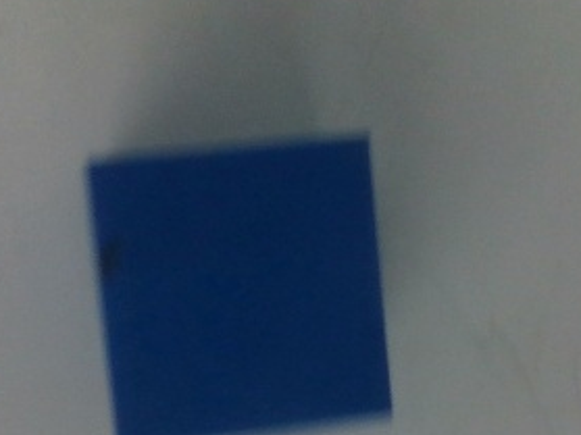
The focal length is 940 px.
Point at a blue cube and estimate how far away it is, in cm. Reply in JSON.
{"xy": [236, 236], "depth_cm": 16.3}
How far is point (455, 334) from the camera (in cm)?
22.5
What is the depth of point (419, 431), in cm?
22.5
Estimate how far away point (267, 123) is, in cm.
21.5
